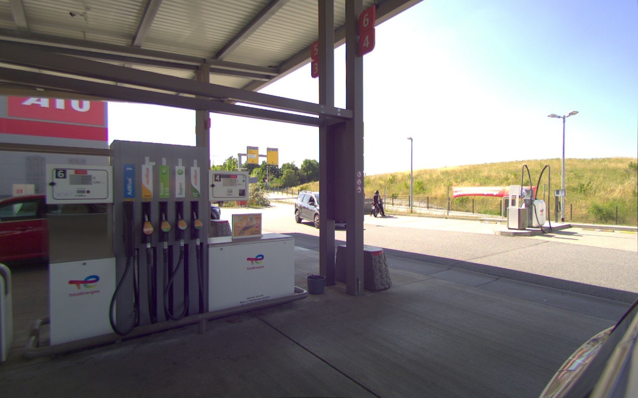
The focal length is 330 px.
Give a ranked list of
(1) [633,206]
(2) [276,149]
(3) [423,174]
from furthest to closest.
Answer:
(2) [276,149]
(3) [423,174]
(1) [633,206]

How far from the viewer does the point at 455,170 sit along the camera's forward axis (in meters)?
52.1

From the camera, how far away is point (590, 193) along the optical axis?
34.1 m

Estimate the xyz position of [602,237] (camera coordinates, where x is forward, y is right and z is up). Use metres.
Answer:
(11.20, 9.77, -1.40)

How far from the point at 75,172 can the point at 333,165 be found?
11.9ft

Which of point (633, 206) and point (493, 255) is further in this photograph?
point (633, 206)

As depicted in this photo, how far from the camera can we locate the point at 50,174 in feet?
9.82

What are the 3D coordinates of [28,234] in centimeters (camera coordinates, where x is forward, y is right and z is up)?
(623, -541, -71)

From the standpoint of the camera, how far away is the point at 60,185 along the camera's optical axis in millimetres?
3039

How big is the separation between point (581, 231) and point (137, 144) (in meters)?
15.5

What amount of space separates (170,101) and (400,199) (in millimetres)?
42025

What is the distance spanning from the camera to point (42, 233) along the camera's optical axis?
635 cm

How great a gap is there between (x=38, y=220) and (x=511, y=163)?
204 feet

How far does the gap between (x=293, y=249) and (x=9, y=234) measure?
595 centimetres

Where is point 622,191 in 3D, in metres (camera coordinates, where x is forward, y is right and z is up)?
(31.80, 29.72, 0.34)

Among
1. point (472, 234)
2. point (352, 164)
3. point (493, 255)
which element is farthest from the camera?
point (472, 234)

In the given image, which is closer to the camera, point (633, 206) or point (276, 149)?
point (633, 206)

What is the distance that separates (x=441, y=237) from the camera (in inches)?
456

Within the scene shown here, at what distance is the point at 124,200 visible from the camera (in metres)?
3.33

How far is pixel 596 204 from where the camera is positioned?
28.7m

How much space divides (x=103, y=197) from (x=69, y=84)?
1.28m

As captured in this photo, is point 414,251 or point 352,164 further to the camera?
point 414,251

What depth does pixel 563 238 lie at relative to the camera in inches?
441
